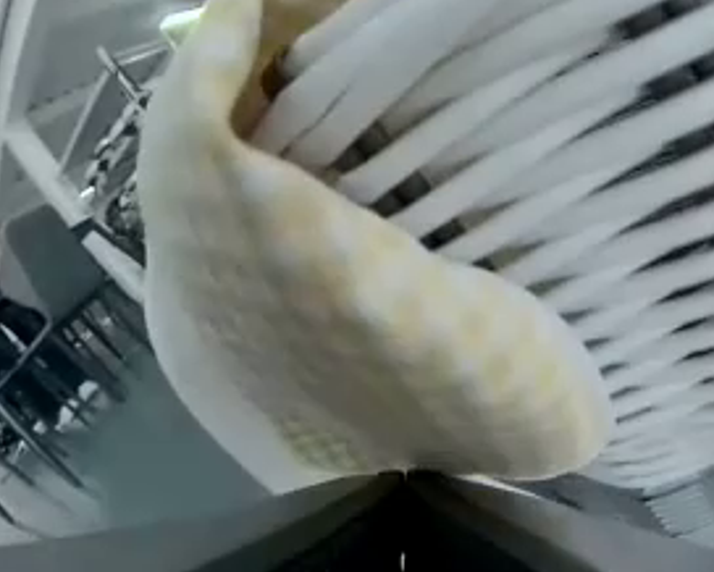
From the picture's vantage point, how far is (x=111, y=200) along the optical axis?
3.428 m

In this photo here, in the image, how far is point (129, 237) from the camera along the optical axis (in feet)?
11.683

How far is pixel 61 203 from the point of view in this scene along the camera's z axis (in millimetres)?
3634

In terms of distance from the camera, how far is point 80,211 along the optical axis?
146.50 inches

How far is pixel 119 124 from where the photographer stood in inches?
108.38
